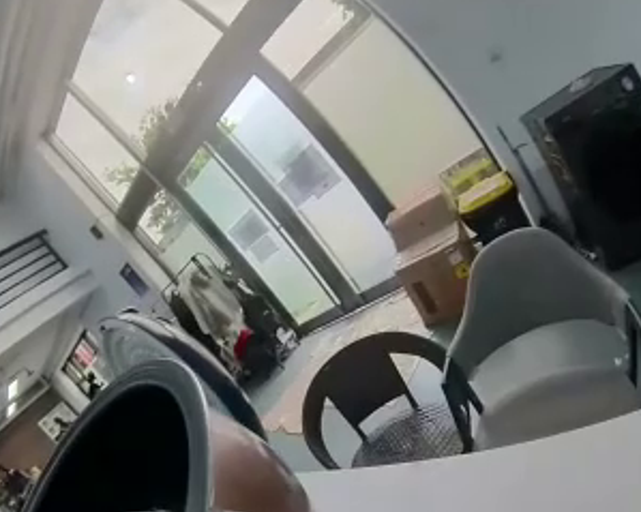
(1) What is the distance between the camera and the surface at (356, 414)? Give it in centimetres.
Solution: 121.8 cm
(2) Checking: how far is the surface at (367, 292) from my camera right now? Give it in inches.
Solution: 150.9 in
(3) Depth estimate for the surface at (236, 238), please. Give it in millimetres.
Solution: 4062 mm
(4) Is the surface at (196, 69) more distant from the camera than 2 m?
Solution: yes
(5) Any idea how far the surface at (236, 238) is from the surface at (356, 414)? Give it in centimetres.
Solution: 318.9 cm
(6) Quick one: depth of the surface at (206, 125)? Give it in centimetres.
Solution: 354.2 cm
